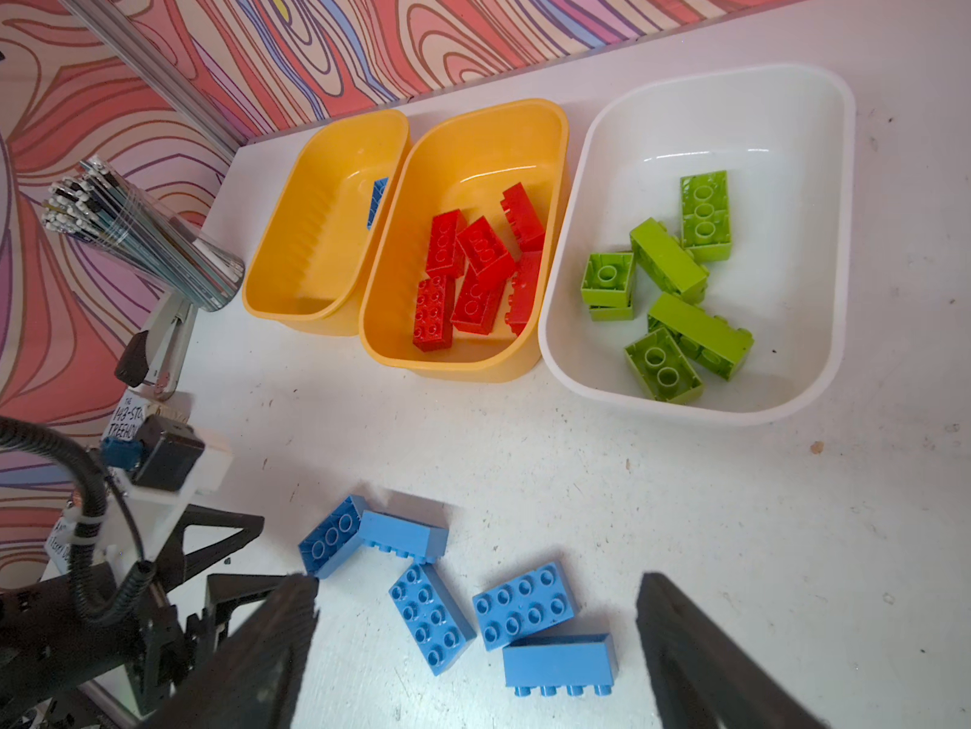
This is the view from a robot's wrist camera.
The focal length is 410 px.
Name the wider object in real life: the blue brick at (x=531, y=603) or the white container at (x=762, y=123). The white container.
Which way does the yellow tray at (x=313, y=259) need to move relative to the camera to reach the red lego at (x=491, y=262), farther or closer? Closer.
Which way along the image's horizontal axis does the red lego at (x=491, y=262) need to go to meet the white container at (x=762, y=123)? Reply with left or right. Right.
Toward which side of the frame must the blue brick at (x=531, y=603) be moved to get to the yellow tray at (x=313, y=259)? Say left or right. Left.
